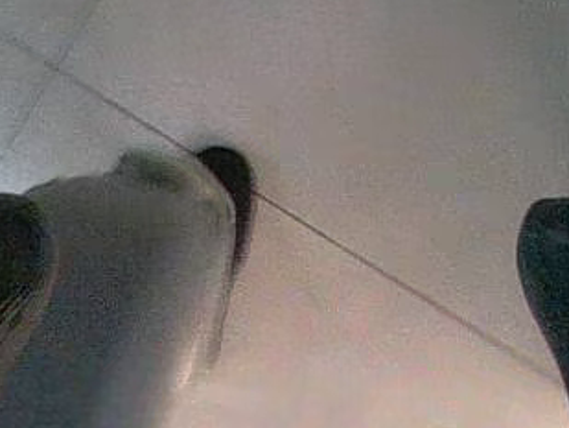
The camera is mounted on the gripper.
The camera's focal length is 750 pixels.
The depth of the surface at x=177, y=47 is 61.5 cm.
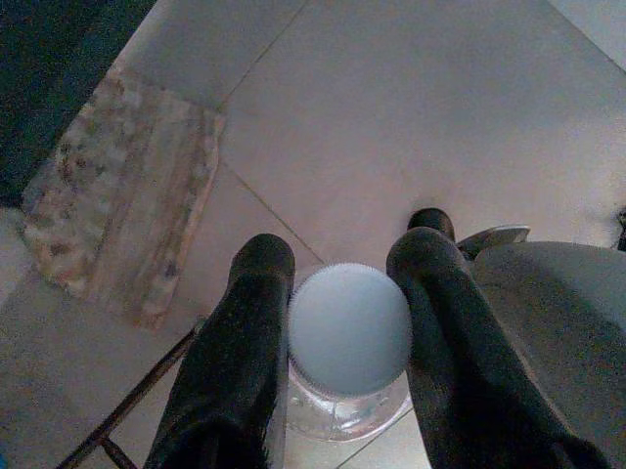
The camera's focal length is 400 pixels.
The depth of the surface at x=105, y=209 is 68.2 cm.
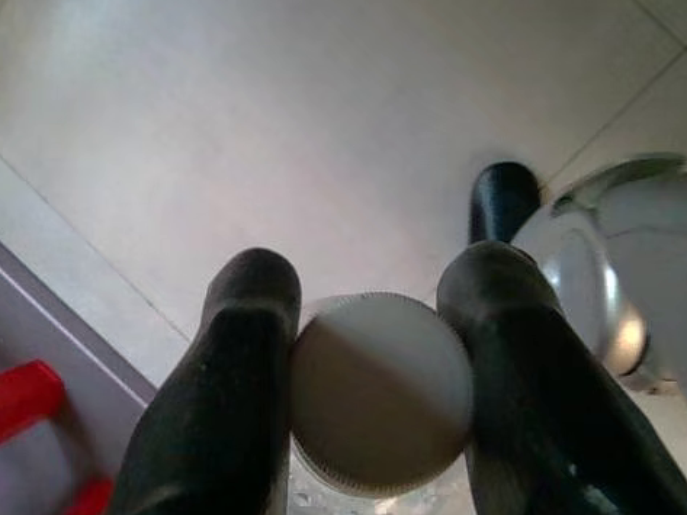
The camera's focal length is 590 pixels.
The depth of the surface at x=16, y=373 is 71.4 cm.
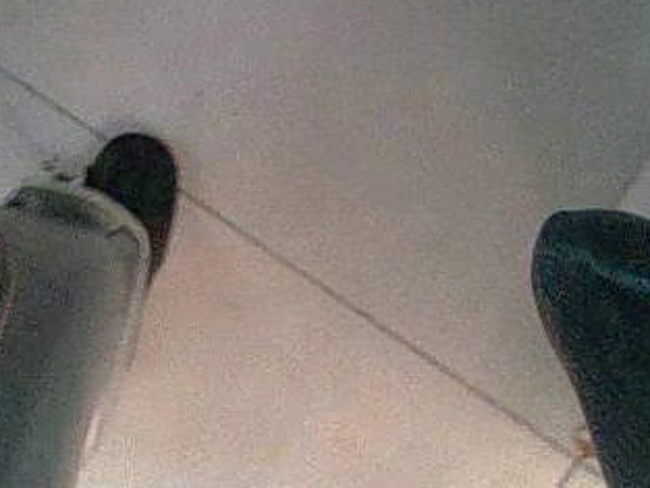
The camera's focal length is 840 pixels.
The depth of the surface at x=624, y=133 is 62.2 cm.
